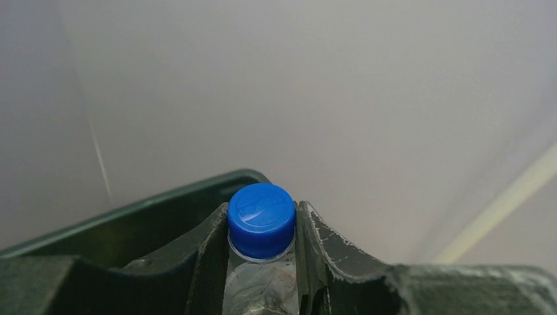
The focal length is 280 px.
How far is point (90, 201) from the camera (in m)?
0.52
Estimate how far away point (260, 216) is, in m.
0.12
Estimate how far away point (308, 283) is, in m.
0.09
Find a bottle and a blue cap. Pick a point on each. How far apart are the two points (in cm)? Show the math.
Bottle: at (260, 288), depth ≈ 13.8 cm
Blue cap: at (261, 212), depth ≈ 11.9 cm
Difference in the image plane ≈ 4.1 cm
Depth difference = 13.8 − 11.9 = 1.9 cm
Straight-line distance = √(difference in the image plane² + depth difference²) = √(4.1² + 1.9²) = 4.5 cm
